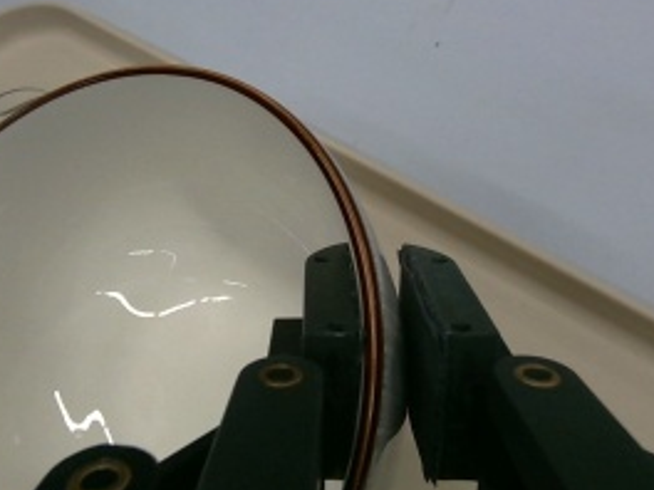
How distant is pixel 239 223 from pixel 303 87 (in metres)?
0.130

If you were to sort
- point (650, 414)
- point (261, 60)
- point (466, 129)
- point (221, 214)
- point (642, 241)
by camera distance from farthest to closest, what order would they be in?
point (261, 60), point (466, 129), point (642, 241), point (650, 414), point (221, 214)

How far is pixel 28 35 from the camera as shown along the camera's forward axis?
255 mm

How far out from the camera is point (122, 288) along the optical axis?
125 millimetres

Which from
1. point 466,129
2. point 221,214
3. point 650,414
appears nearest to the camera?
point 221,214

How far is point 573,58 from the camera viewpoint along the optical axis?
0.698 feet

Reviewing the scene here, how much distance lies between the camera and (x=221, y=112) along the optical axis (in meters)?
0.093

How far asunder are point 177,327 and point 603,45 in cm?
19.6

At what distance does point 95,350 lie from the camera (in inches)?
4.99

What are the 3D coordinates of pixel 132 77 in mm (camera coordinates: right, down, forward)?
(-35, -30, 97)

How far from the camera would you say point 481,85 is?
21.1 cm

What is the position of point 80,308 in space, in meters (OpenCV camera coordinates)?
(-0.056, 0.014, 0.123)

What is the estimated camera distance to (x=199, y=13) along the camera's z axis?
251 millimetres

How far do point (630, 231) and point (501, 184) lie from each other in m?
0.044

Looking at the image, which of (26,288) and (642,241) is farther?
(642,241)

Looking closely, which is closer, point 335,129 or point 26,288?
point 26,288

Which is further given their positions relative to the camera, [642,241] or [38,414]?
[642,241]

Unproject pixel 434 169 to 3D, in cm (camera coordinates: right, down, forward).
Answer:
(3.9, -2.7, 19.5)

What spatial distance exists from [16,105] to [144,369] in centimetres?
16.8

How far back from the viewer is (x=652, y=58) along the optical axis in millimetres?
208

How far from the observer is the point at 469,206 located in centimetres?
18.6

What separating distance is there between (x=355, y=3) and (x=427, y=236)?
12.4cm

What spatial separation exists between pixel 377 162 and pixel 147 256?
10.5 cm
